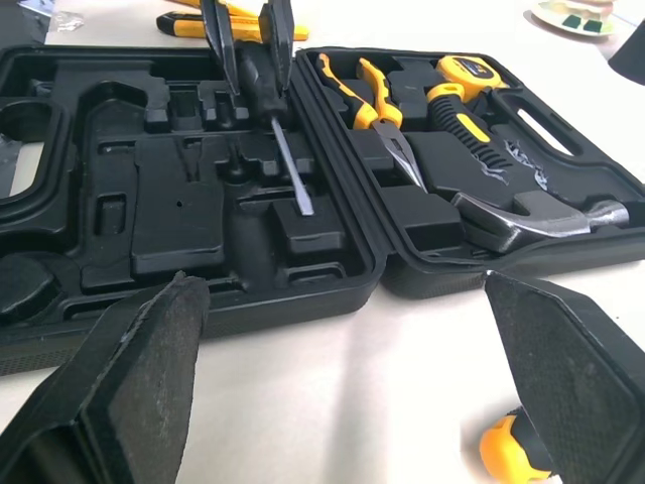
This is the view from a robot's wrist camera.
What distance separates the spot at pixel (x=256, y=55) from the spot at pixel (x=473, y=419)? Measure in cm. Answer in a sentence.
The distance of the spot at pixel (x=256, y=55) from the spot at pixel (x=473, y=419) is about 23.7 cm.

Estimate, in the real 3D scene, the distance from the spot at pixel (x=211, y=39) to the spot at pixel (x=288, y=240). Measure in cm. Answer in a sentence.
A string stretched from the spot at pixel (x=211, y=39) to the spot at pixel (x=288, y=240) would measure 14.0 cm.

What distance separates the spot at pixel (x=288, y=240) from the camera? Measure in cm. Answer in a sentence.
In this image, the depth of the spot at pixel (x=288, y=240) is roughly 18.3 cm.

